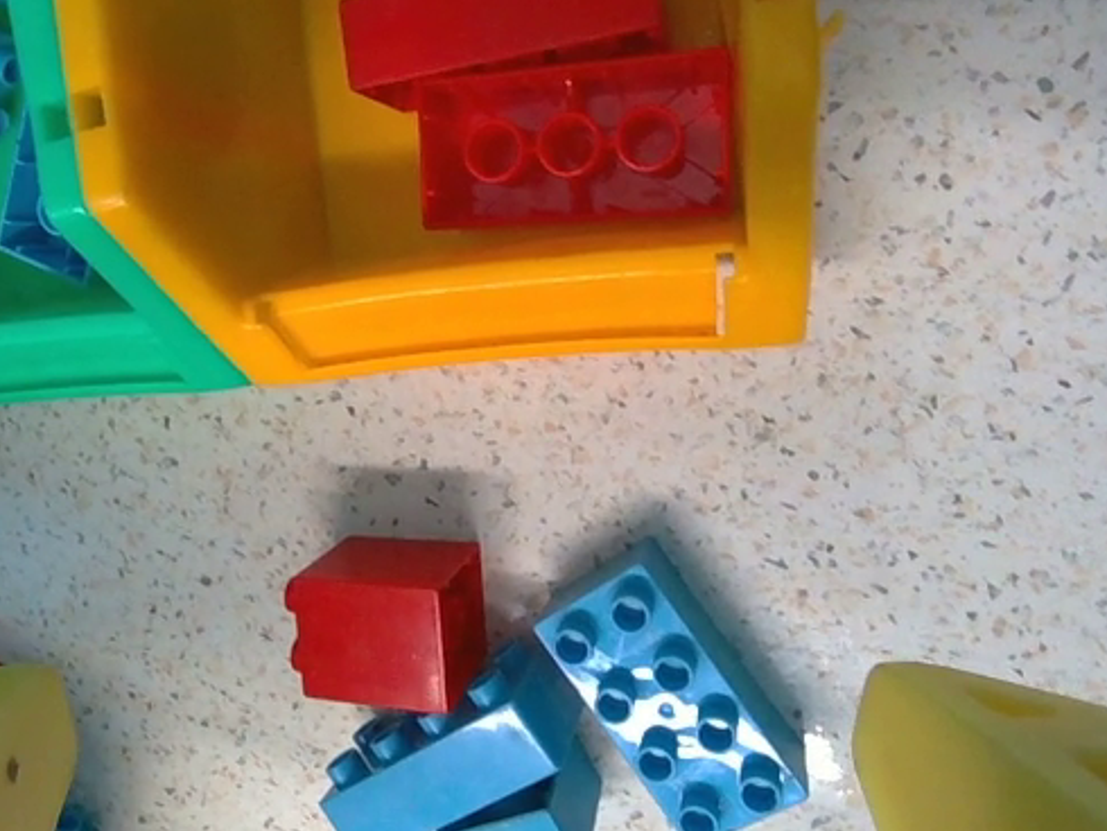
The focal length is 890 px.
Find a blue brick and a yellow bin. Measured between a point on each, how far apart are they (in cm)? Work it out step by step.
Blue brick: at (719, 755), depth: about 19.6 cm
Yellow bin: at (256, 184), depth: about 19.1 cm
Offset across the image: about 16.2 cm
Depth offset = 19.6 - 19.1 = 0.5 cm
Total distance = sqrt(offset across the image^2 + depth offset^2) = sqrt(16.2^2 + 0.5^2) = 16.2 cm
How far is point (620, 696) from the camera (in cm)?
20.1
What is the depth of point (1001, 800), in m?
0.070
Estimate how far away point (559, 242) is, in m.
0.179
